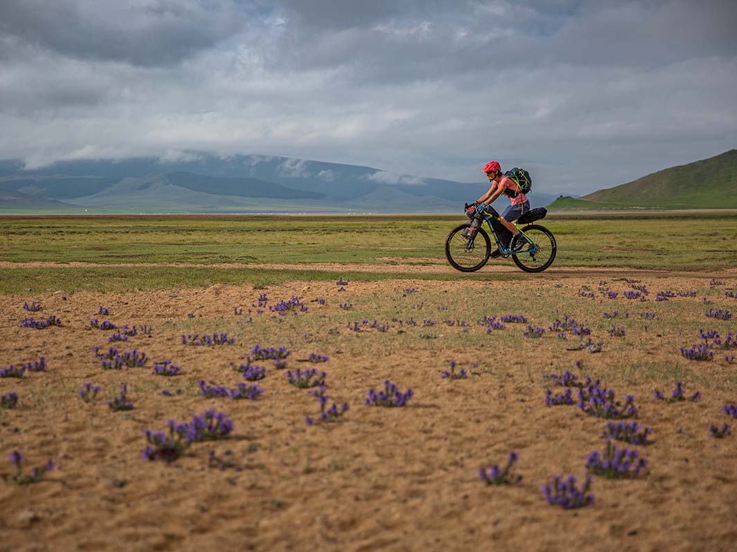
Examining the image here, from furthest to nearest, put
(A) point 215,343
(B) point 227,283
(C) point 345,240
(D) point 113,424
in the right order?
1. (C) point 345,240
2. (B) point 227,283
3. (A) point 215,343
4. (D) point 113,424

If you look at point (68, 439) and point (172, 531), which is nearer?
point (172, 531)

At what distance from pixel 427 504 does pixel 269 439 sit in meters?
1.97

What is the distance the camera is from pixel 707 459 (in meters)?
5.80

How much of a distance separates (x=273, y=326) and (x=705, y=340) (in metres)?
8.17

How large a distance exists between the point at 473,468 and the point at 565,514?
0.97 meters

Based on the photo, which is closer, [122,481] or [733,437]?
[122,481]

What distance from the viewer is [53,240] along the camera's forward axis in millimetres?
48466

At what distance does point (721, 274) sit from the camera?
23.1 metres

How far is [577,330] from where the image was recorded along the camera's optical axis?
11.8m

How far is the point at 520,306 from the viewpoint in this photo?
1465cm

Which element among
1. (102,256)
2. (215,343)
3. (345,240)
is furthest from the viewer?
(345,240)

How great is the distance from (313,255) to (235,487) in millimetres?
27629

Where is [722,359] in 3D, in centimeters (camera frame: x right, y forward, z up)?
(571, 981, -135)

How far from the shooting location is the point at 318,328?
473 inches

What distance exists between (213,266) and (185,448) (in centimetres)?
1900

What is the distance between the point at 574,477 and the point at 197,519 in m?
3.05

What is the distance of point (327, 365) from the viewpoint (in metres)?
9.07

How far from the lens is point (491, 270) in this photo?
2368cm

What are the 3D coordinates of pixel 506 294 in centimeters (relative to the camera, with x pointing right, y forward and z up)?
(381, 1666, -51)

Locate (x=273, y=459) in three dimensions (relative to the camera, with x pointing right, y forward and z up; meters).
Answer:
(-0.89, 5.61, -1.73)

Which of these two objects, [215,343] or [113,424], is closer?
[113,424]

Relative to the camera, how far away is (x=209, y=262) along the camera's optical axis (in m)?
26.7
